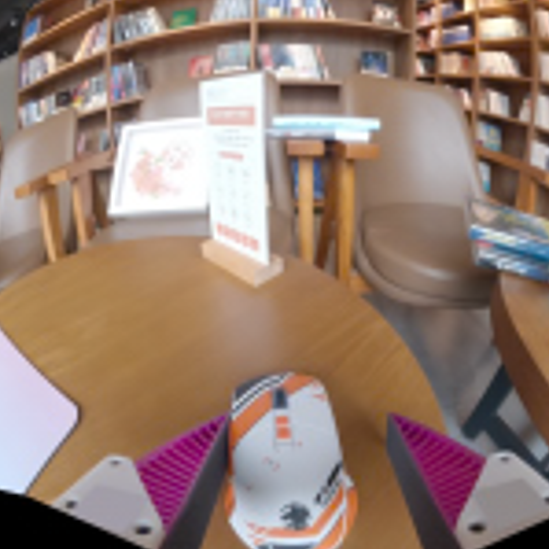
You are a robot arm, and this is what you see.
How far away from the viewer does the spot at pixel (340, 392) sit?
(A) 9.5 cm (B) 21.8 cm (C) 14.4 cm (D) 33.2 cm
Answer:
(B) 21.8 cm
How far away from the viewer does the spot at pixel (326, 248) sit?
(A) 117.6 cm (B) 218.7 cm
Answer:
(A) 117.6 cm
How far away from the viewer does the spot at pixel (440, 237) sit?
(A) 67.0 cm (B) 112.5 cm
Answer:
(A) 67.0 cm
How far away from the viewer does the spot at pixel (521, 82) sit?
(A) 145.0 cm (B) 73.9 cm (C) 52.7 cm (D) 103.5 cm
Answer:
(A) 145.0 cm
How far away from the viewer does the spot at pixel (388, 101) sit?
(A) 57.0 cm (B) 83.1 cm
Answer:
(B) 83.1 cm
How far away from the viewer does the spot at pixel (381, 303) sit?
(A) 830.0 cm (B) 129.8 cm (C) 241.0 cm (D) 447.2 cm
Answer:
(B) 129.8 cm
